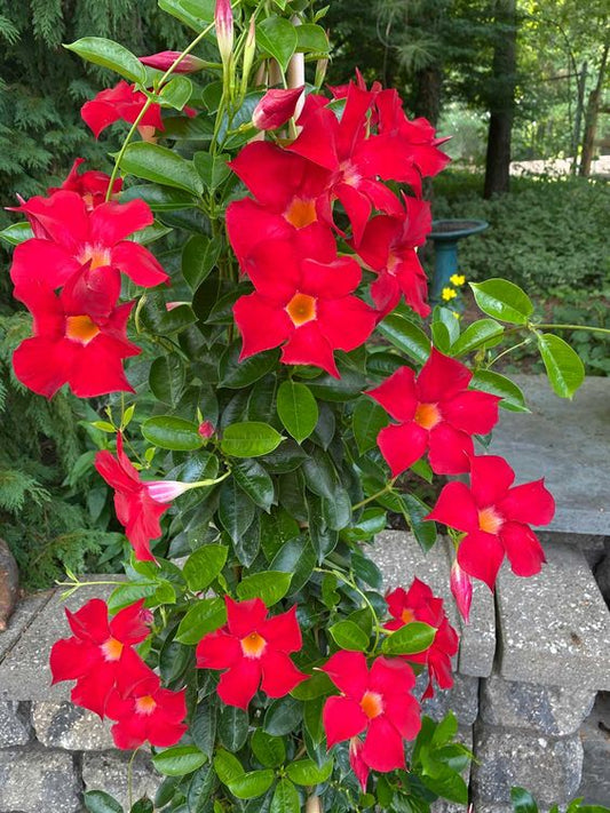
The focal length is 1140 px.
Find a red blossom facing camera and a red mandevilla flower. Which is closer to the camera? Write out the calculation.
Red blossom facing camera: pixel (371, 710), depth ≈ 91.1 cm
Red mandevilla flower: pixel (82, 241), depth ≈ 76.0 cm
Compare the depths: 76.0 < 91.1
Answer: red mandevilla flower
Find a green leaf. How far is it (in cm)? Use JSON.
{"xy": [160, 166], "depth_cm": 82.0}
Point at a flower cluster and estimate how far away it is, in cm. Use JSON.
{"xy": [118, 675], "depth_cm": 94.4}
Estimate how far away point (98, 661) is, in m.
0.958
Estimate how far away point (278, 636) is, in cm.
90.2
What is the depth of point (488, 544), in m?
0.849
